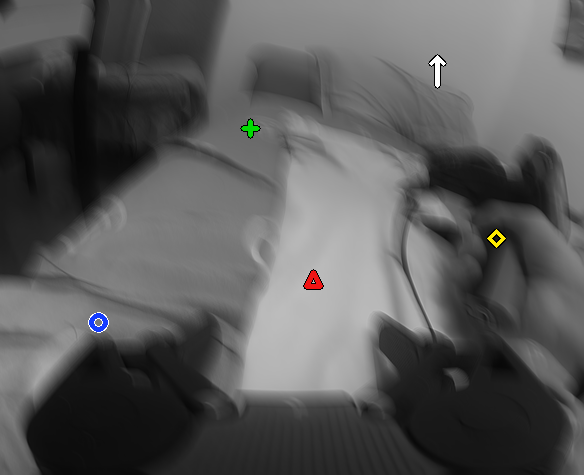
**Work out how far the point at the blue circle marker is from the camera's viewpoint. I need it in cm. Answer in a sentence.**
The depth of the point at the blue circle marker is 13cm.

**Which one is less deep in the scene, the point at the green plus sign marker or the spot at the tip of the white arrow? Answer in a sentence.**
Of the spot at the tip of the white arrow and the point at the green plus sign marker, the one nearer the lens is the point at the green plus sign marker.

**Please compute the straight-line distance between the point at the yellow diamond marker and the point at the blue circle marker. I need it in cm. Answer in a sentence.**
The distance of the point at the yellow diamond marker from the point at the blue circle marker is about 27cm.

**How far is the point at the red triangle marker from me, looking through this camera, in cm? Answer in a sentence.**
Looking through the camera, the point at the red triangle marker is about 18cm away.

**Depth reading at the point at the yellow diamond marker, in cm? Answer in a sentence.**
The range from the camera to the point at the yellow diamond marker is 16cm.

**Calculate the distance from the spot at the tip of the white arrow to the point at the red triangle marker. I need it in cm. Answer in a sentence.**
The vector from the spot at the tip of the white arrow to the point at the red triangle marker has a length of 125cm.

